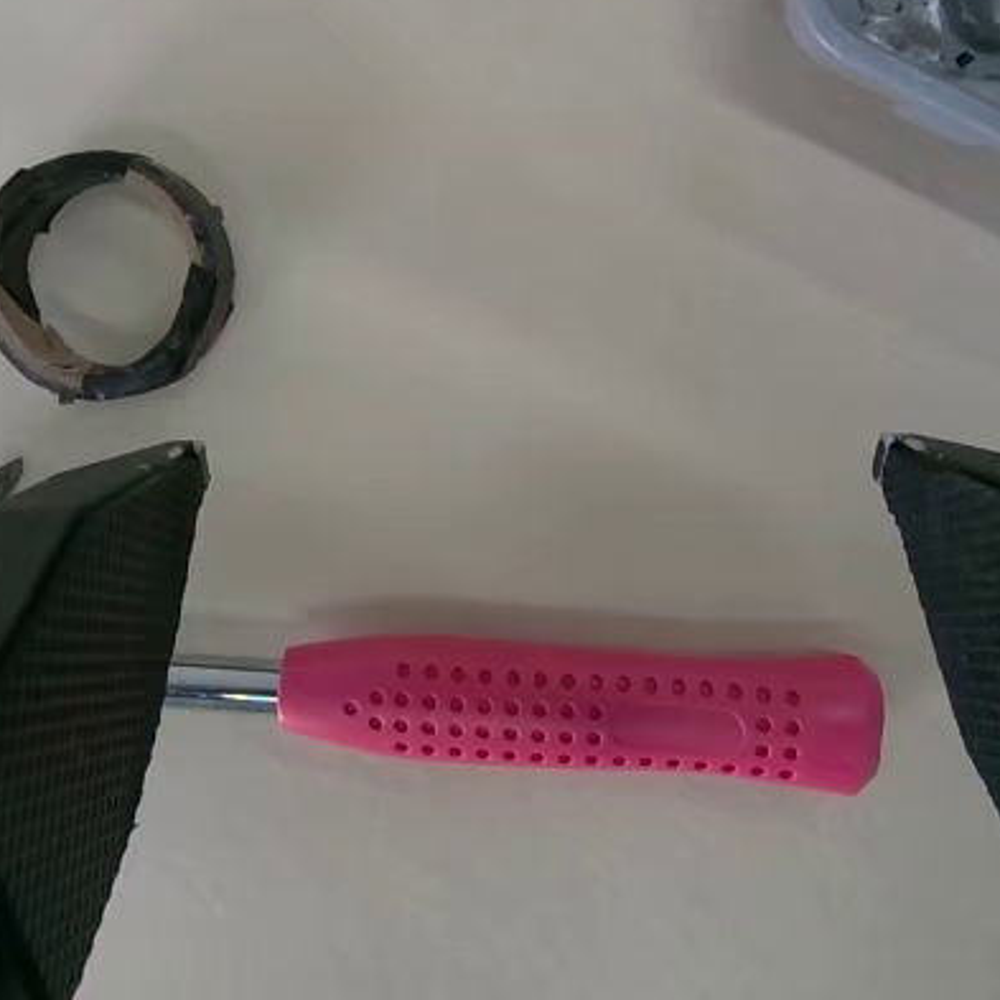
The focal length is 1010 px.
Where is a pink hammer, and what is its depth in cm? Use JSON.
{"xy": [576, 716], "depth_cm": 17.4}
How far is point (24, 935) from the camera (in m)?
0.063
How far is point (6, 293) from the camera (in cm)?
17.9
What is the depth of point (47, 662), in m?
0.066
